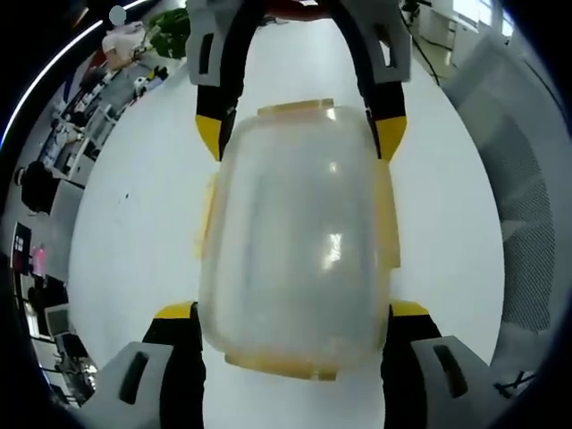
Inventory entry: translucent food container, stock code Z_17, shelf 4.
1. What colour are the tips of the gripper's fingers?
The tips of the gripper's fingers are yellow.
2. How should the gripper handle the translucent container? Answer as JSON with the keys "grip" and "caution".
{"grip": "Hold it by opposite sides with gentle, even pressure.", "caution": "Avoid squeezing hard, as the walls may flex or crack."}
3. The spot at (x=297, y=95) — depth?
about 24.2cm
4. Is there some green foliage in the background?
Yes, there is green foliage near the top left of the photo.
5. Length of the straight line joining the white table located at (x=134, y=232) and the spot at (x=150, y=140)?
about 22.3cm
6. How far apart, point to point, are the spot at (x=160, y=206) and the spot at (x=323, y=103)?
about 25.5cm
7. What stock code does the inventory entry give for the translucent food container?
Stock code Z_17
